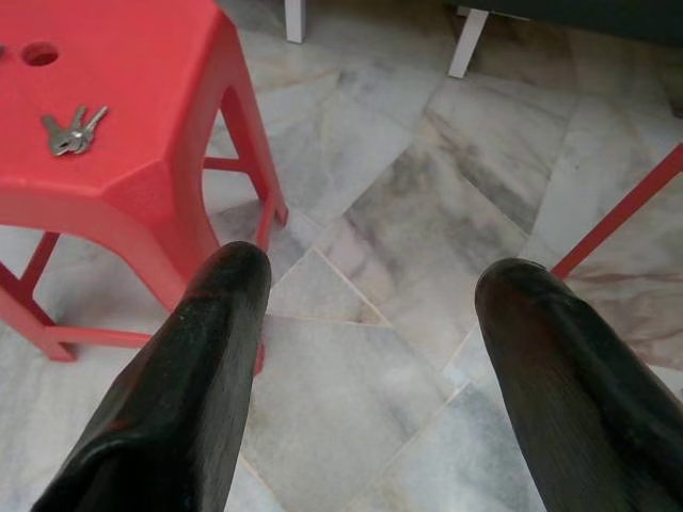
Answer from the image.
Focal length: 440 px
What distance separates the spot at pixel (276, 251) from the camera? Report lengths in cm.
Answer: 78.4 cm
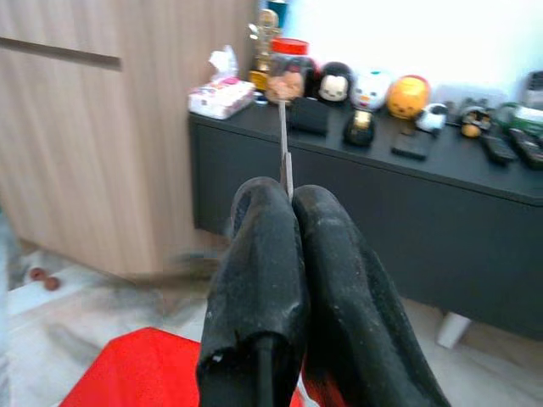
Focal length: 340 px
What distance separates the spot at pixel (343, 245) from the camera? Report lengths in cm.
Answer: 6.4 cm
